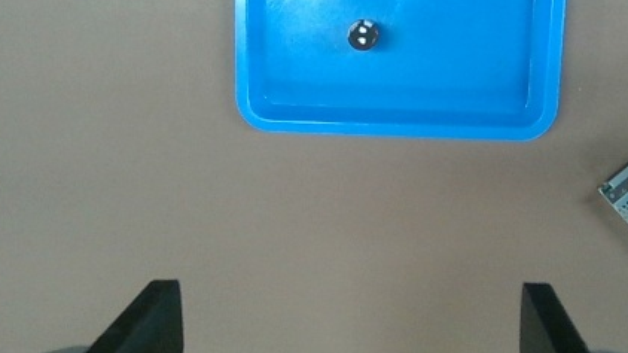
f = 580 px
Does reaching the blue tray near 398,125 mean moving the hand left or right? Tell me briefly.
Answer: To center on the blue tray near 398,125, the arm must translate right.
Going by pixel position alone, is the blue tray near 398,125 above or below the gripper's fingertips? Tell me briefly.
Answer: The blue tray near 398,125 appears above the gripper's fingertips in the picture.
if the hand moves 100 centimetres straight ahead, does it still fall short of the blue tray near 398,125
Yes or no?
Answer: no
